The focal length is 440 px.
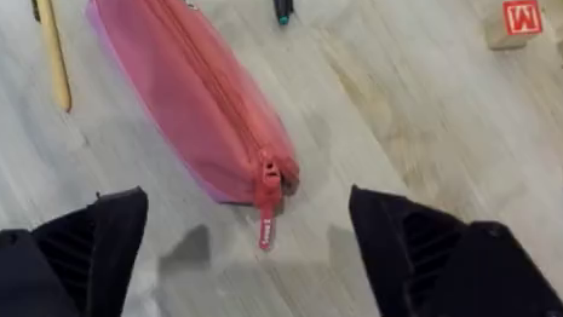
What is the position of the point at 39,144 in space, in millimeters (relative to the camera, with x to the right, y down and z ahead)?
(-203, -12, 356)

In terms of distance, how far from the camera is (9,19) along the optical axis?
1.209ft

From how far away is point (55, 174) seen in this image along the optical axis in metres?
0.35

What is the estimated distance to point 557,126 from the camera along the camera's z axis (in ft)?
1.32

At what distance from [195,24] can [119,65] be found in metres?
0.11

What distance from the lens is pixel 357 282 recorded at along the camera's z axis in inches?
14.38

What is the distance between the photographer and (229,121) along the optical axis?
288mm

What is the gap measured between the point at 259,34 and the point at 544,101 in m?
0.25

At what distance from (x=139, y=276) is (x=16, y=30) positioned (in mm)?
237

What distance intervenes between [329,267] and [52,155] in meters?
0.25

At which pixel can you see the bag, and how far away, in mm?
(193,85), 291 mm

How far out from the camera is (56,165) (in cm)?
35.5

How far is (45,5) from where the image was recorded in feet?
1.20

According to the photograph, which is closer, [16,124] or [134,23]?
[134,23]

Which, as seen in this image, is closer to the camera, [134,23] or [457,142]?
[134,23]

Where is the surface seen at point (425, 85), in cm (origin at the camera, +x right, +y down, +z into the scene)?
(12.4, -6.3, 39.6)

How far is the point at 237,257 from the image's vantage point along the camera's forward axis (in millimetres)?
359

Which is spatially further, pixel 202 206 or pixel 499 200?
pixel 499 200
